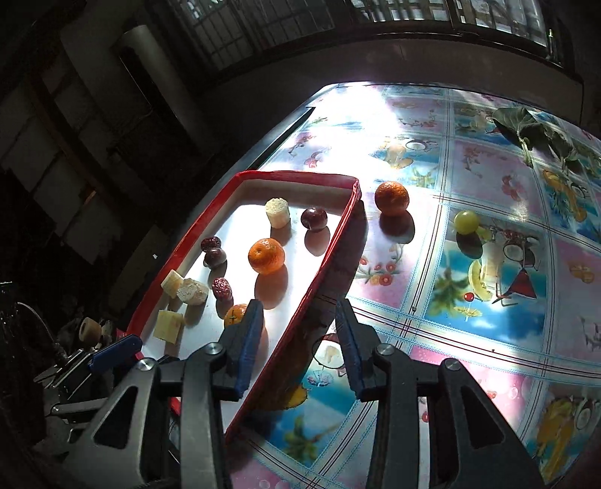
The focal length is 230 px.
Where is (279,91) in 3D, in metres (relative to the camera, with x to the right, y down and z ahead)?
(-0.122, -1.039, 1.282)

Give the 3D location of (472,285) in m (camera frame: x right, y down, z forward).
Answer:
(0.151, 0.032, 0.156)

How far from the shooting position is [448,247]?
0.607 ft

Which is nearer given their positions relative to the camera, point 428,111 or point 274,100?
point 428,111

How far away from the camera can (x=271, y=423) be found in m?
0.150

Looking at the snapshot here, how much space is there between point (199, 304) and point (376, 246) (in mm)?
204

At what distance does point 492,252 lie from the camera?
0.161 meters

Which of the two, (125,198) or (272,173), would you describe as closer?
(272,173)

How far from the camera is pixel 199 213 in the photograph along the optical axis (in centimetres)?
37.1

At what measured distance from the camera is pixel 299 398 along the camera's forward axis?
15.8cm

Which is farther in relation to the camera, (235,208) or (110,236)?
(110,236)

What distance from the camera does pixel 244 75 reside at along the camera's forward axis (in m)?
1.264

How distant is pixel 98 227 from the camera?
1.349 meters

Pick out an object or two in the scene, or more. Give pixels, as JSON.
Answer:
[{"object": "desk", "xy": [488, 338]}, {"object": "red tray", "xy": [300, 300]}]

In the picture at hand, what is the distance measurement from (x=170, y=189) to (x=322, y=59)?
4.583 ft

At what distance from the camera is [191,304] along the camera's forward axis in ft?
0.789

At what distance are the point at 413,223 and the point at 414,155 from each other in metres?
0.126

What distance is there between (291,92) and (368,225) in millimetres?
1416
